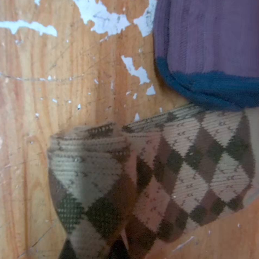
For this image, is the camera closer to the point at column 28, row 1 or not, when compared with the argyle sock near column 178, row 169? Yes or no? yes
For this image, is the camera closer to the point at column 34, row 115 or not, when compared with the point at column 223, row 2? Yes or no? yes
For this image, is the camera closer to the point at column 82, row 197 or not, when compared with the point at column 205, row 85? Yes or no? yes
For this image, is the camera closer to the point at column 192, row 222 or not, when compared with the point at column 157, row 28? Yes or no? no
